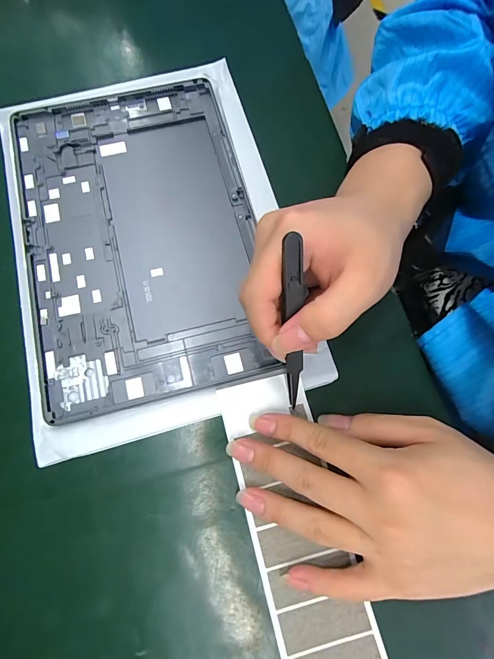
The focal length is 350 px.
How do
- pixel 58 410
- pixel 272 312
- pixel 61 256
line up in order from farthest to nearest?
pixel 61 256 → pixel 58 410 → pixel 272 312

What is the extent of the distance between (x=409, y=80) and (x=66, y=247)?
26.5 centimetres

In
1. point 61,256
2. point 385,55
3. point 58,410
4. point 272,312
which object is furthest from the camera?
point 385,55

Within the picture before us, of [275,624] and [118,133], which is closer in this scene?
[275,624]

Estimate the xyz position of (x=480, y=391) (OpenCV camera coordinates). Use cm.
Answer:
(16.9, 4.5, 26.6)

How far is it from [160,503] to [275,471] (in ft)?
0.245

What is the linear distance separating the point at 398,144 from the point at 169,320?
0.614ft

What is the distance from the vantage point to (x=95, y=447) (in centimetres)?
21.2

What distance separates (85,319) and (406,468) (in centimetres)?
21.3

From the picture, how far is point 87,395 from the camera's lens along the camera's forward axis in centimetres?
22.0

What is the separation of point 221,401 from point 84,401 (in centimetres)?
8.9

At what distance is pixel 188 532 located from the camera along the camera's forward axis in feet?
0.684

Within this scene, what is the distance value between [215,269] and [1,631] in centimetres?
25.3

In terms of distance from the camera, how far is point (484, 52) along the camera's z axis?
0.761 feet

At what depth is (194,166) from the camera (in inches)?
11.02

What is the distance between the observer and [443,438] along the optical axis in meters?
0.196

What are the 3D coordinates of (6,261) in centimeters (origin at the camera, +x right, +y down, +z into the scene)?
(-17.9, -5.0, 24.6)

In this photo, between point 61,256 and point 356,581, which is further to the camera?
point 61,256

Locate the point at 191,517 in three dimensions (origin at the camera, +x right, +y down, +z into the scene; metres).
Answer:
(-0.035, 0.116, 0.211)

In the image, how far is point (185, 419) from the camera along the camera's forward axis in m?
0.223

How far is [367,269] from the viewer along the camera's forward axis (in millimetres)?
184

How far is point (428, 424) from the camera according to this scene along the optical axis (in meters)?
0.207
